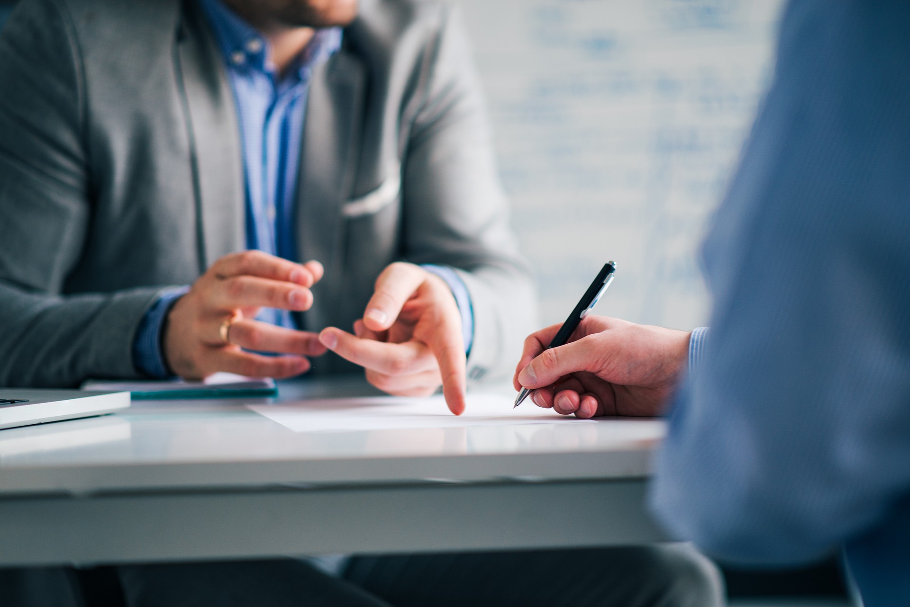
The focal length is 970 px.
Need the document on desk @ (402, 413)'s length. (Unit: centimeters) 29.4 centimeters
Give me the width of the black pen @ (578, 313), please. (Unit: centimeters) 1.0 centimeters
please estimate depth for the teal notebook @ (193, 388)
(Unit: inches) 37.9 inches
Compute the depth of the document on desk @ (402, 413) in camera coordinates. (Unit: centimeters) 84.7 centimeters
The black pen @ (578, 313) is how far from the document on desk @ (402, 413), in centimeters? 17.6 centimeters
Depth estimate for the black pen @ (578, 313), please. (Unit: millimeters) 840 millimeters
